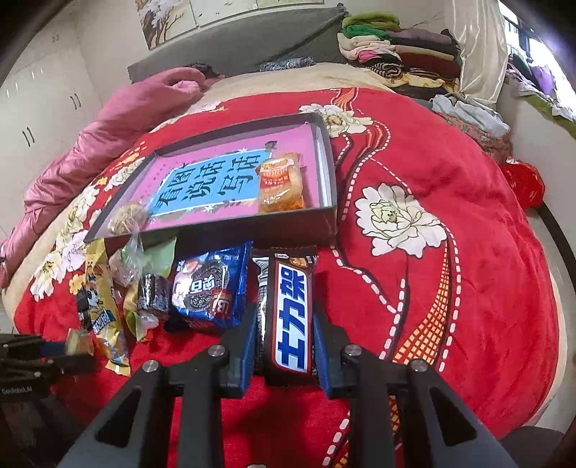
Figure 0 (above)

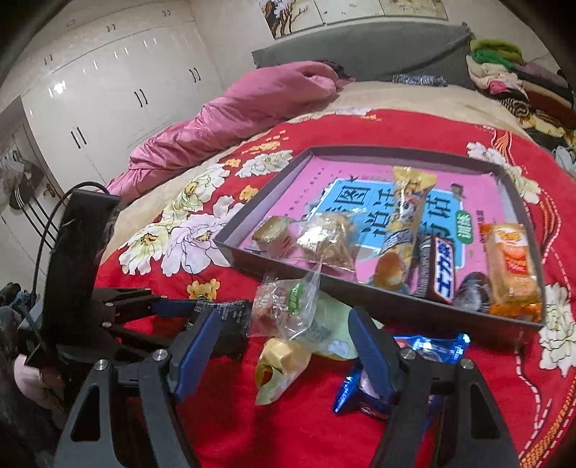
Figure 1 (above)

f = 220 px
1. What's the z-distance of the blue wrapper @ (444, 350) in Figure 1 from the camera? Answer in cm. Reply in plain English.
It's about 9.5 cm away.
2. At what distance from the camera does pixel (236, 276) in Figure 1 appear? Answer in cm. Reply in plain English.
The camera is 21.3 cm from pixel (236, 276) in Figure 1.
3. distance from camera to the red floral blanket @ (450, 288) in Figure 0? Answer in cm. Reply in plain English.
Depth: 12.3 cm.
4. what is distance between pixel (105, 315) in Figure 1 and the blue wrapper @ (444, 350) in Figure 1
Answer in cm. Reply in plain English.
23.4 cm or so.
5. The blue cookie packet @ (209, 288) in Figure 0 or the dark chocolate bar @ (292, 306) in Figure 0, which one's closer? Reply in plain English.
That would be the dark chocolate bar.
